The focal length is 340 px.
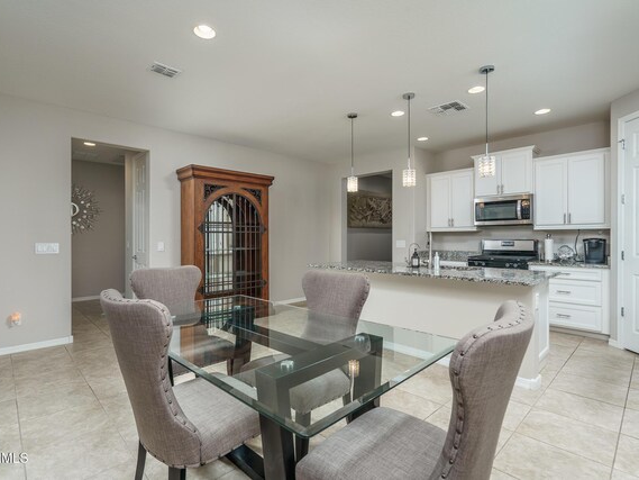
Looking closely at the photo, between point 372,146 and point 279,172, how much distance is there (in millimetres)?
1599

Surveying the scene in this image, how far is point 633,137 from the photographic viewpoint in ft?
11.5

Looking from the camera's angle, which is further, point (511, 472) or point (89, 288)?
point (89, 288)

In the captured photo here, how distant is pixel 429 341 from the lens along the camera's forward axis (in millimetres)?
1787

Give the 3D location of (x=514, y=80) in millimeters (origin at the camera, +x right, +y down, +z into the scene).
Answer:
(1776, -1455, 3139)

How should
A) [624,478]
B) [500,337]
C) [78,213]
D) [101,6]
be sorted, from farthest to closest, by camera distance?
[78,213] > [101,6] > [624,478] > [500,337]

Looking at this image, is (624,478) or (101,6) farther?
(101,6)

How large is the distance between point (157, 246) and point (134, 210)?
94cm

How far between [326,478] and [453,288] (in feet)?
7.77

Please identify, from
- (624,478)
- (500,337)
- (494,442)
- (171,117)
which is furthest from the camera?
(171,117)

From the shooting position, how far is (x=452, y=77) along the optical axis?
10.0ft

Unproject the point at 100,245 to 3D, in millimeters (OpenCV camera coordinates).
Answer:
(-4270, 108, 6382)

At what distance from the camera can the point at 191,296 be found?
271cm

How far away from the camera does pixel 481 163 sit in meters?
3.05

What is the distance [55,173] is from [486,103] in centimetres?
475

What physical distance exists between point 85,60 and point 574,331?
5.87 m

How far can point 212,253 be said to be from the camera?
4.35 metres

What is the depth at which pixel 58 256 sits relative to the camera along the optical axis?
11.8 ft

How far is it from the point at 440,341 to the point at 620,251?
10.5ft

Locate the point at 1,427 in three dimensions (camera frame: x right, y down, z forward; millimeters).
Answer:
(-2005, 1182, 2041)

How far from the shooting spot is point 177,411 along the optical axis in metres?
1.16

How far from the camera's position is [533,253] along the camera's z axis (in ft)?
15.3

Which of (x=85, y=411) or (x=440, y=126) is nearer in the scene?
(x=85, y=411)
